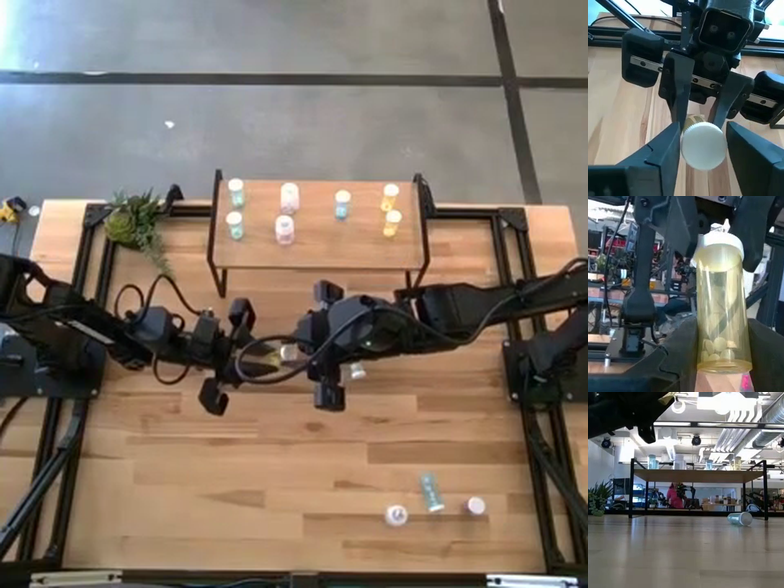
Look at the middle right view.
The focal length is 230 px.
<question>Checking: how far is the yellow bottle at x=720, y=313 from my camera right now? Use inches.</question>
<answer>About 3.8 in from the camera.</answer>
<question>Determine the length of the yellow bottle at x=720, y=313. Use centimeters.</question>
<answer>Approximately 6.7 cm.</answer>
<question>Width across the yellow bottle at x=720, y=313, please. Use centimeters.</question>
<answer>About 2.2 cm across.</answer>
